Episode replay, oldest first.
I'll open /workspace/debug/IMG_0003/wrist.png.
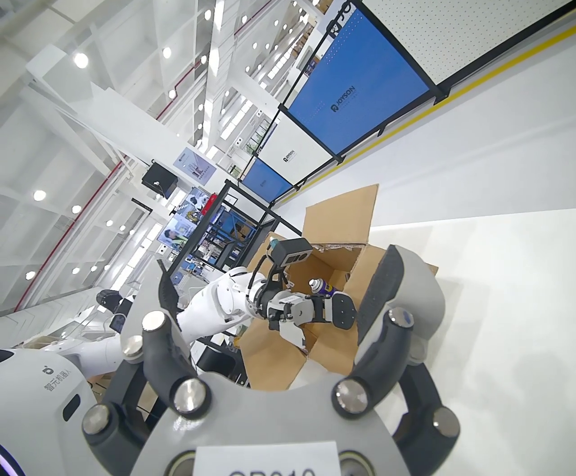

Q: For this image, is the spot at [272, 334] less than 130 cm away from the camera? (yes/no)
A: Yes.
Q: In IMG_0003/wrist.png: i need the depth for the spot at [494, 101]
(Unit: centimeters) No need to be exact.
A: Looks like 130 cm.
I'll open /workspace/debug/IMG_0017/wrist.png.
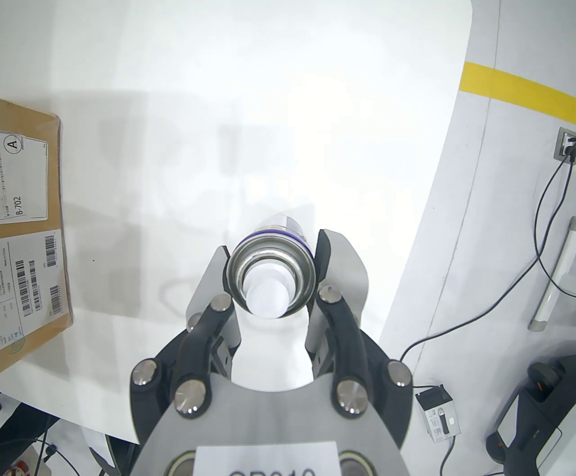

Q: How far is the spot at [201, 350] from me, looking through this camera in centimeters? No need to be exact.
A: About 7 cm from the camera.
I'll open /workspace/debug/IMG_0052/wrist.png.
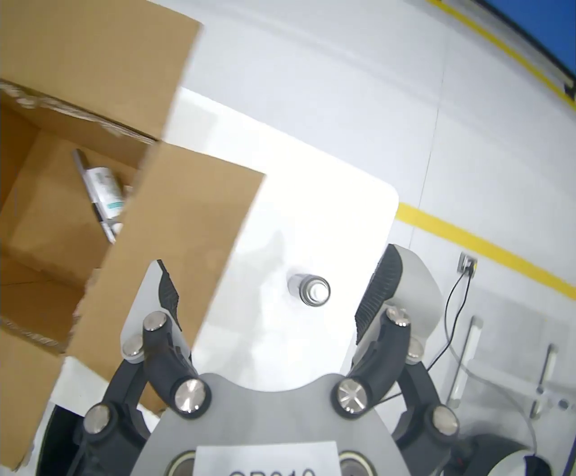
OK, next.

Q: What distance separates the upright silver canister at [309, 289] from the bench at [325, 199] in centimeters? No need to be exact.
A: It's about 19 cm.
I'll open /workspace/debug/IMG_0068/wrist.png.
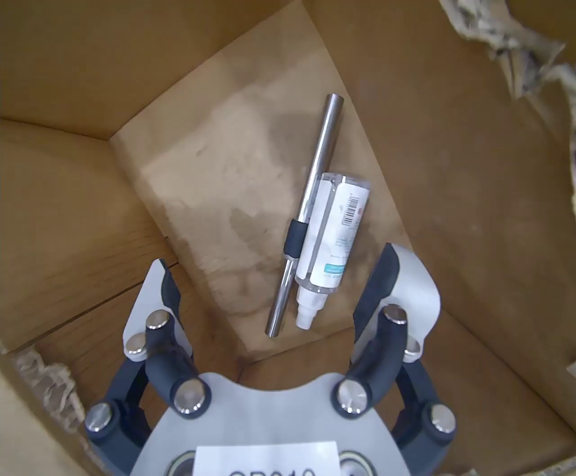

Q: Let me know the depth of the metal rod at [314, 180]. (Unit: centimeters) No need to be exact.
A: That's 19 cm.
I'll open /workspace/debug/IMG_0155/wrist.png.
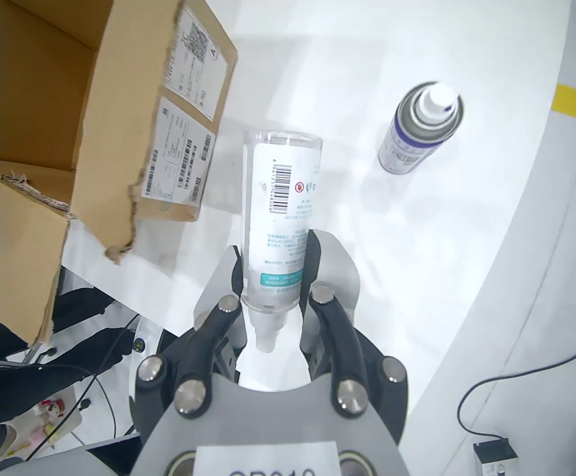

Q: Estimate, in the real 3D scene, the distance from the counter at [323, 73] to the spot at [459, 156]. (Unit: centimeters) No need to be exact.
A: Around 18 cm, point to point.
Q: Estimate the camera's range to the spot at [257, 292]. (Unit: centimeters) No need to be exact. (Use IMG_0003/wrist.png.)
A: The depth is 41 cm.
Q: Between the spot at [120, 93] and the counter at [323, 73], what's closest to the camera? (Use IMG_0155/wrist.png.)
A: The spot at [120, 93], I think.
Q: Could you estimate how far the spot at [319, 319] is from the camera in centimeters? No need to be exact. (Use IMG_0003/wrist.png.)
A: About 37 cm from the camera.
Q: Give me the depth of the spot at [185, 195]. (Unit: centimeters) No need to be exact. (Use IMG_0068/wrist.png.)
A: I'd say 22 cm.
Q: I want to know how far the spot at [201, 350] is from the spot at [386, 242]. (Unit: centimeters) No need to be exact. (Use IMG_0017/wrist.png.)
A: It comes to 19 cm.
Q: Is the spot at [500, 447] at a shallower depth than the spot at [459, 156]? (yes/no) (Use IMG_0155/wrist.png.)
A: No.
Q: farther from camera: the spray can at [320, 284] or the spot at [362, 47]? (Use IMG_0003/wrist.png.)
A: That would be the spot at [362, 47].
